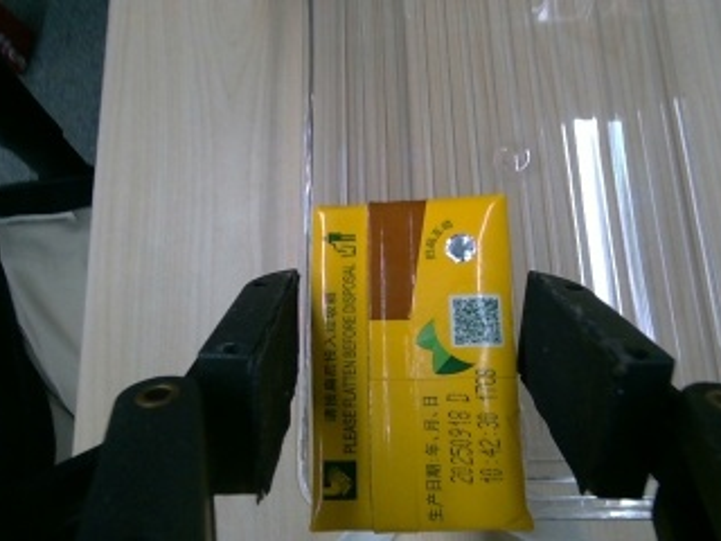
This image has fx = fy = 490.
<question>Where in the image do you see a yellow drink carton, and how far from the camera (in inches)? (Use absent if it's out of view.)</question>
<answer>415,361, 4 inches</answer>
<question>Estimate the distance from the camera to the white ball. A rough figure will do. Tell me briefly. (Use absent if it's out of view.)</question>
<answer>absent</answer>
